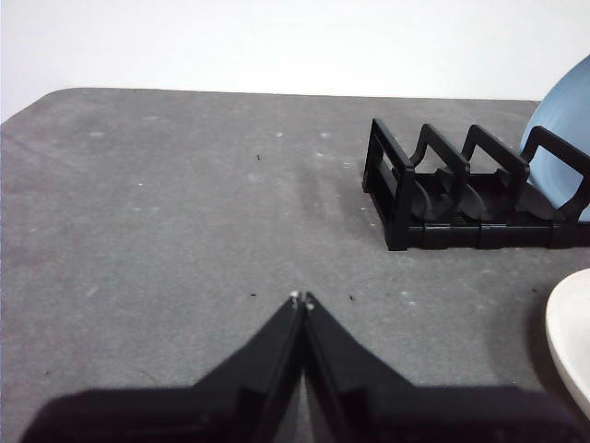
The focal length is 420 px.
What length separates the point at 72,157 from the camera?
1.571 feet

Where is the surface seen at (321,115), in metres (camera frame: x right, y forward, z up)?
(0.030, 0.657, 0.167)

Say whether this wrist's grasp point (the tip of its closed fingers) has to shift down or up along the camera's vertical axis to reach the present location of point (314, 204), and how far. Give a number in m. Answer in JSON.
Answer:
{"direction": "up", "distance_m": 0.045}

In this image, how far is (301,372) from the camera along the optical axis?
11.9 centimetres

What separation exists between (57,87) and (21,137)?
246mm

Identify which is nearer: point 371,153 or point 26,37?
point 371,153

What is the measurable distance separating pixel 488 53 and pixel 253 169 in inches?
20.53

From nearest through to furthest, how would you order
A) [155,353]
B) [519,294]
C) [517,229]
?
[155,353] → [519,294] → [517,229]

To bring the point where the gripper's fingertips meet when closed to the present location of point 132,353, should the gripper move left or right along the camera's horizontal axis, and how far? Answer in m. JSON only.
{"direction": "left", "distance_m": 0.103}

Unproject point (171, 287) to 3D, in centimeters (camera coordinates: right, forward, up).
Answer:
(-9.5, 30.6, -4.8)

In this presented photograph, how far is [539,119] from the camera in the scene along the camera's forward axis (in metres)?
0.46

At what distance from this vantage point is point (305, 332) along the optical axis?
4.22 inches

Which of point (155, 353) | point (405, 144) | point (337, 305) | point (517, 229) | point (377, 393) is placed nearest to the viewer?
point (377, 393)

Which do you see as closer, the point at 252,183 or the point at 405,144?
the point at 252,183

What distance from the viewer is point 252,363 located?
0.284ft

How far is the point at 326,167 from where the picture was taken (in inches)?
19.52

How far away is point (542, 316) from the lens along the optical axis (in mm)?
304

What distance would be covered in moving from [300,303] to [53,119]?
59.8 centimetres

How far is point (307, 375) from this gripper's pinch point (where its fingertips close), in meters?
0.03

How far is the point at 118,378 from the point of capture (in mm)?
240

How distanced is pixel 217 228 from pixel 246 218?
0.101 feet

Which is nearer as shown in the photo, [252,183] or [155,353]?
[155,353]

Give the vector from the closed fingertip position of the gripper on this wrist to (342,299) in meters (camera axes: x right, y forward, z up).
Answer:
(0.030, 0.173, -0.030)

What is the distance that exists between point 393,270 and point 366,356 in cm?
25.6

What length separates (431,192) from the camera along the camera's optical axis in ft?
1.35

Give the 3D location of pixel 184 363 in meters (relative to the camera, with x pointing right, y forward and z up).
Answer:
(-0.070, 0.251, -0.084)

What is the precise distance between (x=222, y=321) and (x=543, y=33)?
760 mm
